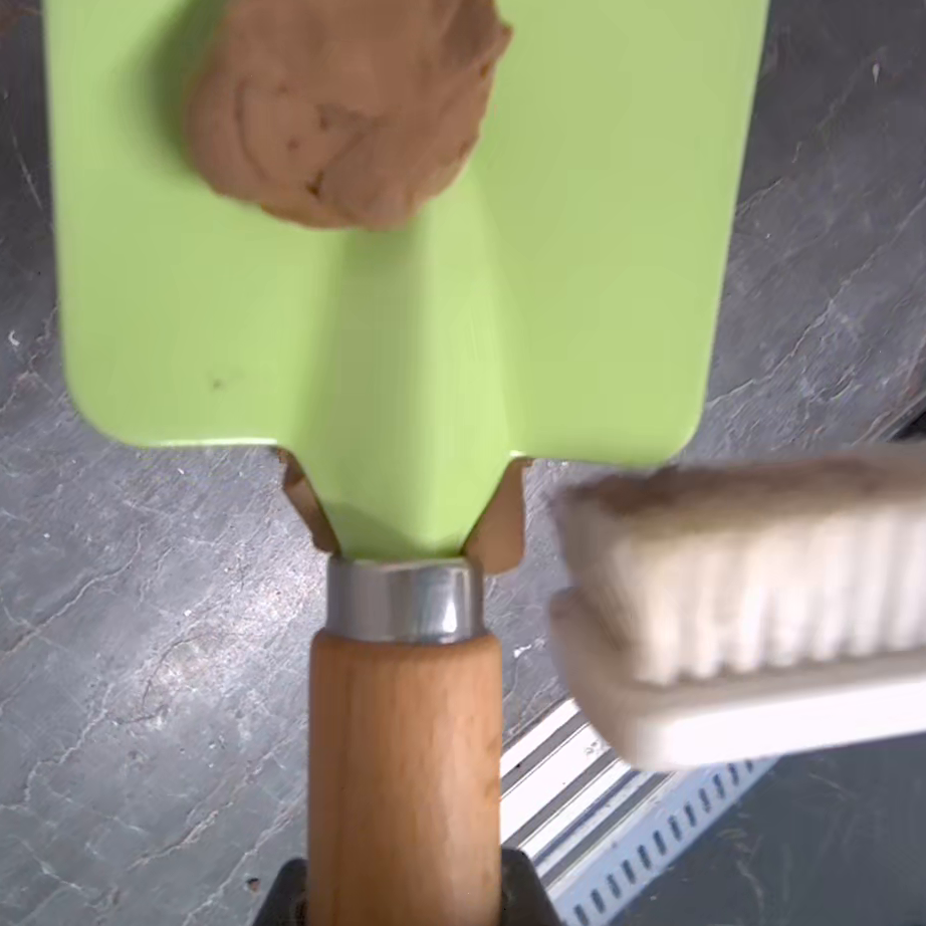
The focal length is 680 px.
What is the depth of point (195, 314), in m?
0.070
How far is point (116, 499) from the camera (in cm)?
21.7
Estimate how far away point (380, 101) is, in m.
0.065
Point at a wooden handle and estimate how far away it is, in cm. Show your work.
Location: (402, 883)
Endpoints: (308, 890), (499, 891)
Span in the image = sqrt((499 - 308)^2 + (891 - 890)^2) = 191 px
Actual span ≈ 2.0 cm
Distance from the camera = focal length * actual span / span in the image = 680 * 2.0 / 191 = 7.1 cm
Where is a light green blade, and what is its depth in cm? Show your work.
Location: (489, 334)
Endpoints: (58, 251), (725, 251)
Span in the image = 725 - 58 = 667 px
Actual span ≈ 7.3 cm
Distance from the camera = focal length * actual span / span in the image = 680 * 7.3 / 667 = 7.4 cm
